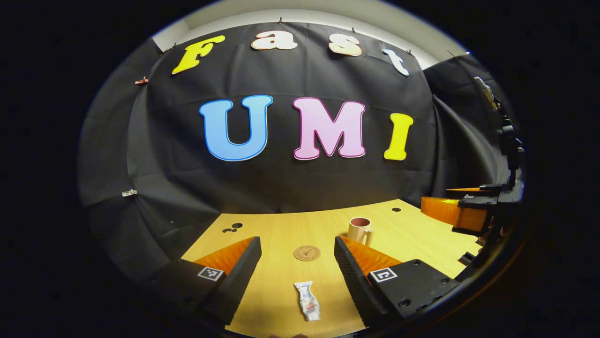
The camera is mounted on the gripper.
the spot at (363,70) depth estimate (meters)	0.561
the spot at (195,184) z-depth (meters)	0.634
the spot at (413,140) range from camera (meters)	0.696
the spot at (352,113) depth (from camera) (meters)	0.635
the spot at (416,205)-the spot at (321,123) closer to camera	spot at (321,123)
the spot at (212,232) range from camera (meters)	0.546
